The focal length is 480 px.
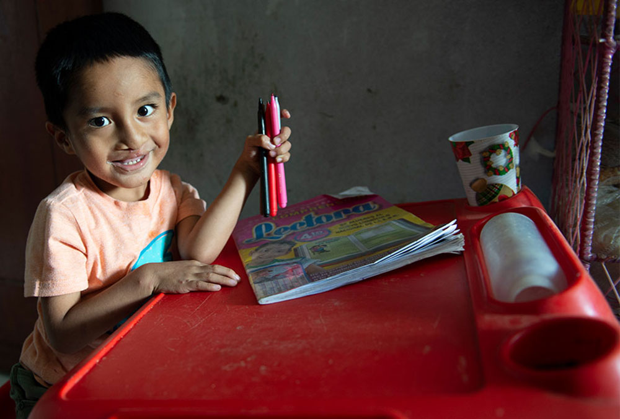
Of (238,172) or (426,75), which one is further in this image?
(426,75)

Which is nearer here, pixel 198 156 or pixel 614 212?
pixel 614 212

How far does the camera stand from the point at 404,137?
1237 mm

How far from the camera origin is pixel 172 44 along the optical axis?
1353 mm

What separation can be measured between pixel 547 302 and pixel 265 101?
1.02 metres

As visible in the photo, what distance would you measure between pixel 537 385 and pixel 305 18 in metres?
1.08

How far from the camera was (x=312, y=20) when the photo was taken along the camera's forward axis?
48.1 inches

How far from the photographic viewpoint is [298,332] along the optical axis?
53cm

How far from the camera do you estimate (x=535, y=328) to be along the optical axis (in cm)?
41

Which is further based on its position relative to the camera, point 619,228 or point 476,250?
point 619,228

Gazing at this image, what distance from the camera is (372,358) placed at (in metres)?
0.45

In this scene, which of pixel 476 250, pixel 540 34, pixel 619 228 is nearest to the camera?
pixel 476 250

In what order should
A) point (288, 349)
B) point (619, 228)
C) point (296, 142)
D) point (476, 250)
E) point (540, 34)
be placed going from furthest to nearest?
point (296, 142), point (540, 34), point (619, 228), point (476, 250), point (288, 349)

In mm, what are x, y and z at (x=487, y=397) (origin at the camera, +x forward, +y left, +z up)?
(368, -137, -146)

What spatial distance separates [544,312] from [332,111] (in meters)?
0.93

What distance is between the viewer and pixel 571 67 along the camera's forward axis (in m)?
0.96

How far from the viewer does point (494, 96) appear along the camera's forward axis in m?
1.14

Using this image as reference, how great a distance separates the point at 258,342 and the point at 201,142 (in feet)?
3.27

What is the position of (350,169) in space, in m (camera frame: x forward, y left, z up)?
(1.30, -0.11, 0.11)

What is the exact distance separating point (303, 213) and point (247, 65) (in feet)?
1.78

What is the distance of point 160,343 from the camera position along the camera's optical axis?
54 cm

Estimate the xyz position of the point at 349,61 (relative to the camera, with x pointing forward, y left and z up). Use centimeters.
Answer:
(122, -10, 38)

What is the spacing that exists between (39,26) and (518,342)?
1.51 m
